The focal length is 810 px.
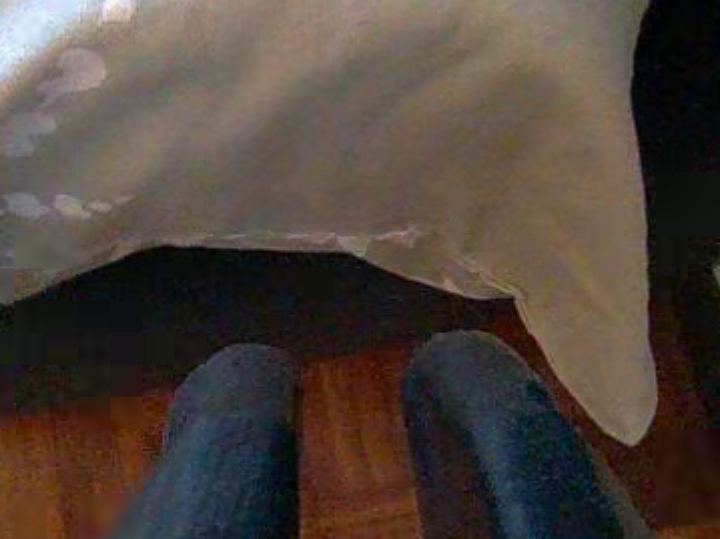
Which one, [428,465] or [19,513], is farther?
[19,513]

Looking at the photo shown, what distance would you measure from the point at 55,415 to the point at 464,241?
481 mm

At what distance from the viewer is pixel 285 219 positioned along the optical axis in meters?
0.279

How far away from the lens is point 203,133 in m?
0.220

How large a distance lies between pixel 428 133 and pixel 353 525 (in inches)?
19.99

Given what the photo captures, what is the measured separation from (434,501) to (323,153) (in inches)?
6.74

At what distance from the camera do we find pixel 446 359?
90 mm

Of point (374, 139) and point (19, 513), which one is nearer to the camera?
point (374, 139)

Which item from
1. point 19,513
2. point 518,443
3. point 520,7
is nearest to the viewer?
point 518,443

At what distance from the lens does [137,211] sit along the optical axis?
0.253 metres

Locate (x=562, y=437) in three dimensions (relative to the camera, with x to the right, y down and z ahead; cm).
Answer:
(1.8, 1.5, 7.2)

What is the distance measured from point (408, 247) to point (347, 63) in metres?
0.119

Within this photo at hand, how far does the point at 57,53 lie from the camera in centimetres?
18.4

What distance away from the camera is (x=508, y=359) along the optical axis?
89 millimetres

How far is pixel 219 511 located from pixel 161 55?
149 mm

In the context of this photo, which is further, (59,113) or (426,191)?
(426,191)

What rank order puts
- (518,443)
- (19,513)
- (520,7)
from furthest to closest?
(19,513), (520,7), (518,443)

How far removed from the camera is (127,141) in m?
0.218

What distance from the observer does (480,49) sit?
8.02 inches

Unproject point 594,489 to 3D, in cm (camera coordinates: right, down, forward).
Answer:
(1.9, 1.8, 6.6)

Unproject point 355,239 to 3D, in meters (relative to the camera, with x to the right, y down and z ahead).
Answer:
(-0.003, -0.011, 0.301)

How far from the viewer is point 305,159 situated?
24.4 centimetres

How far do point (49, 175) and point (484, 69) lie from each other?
0.123m
